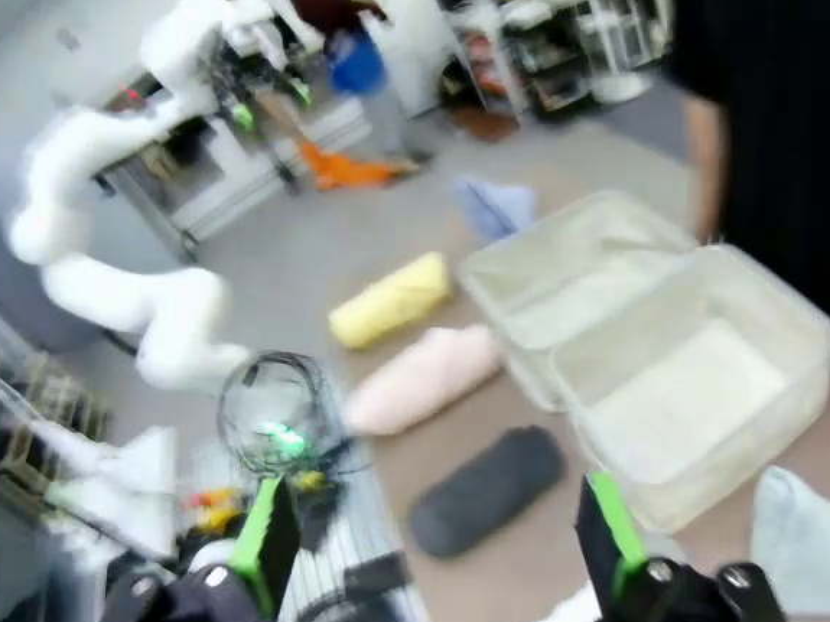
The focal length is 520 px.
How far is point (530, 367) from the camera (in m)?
0.694
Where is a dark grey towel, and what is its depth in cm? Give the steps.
Pixel: (485, 489)
Opposite edges: (416, 545), (556, 441)
Size in pixels = sqrt((556 - 416)^2 + (545 - 441)^2) = 174 px
Physical size ≈ 21.0 cm
Depth = focal length * physical size / size in pixels = 520 * 21.0 / 174 = 62.8 cm
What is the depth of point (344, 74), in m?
2.825
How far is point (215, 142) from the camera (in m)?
3.876
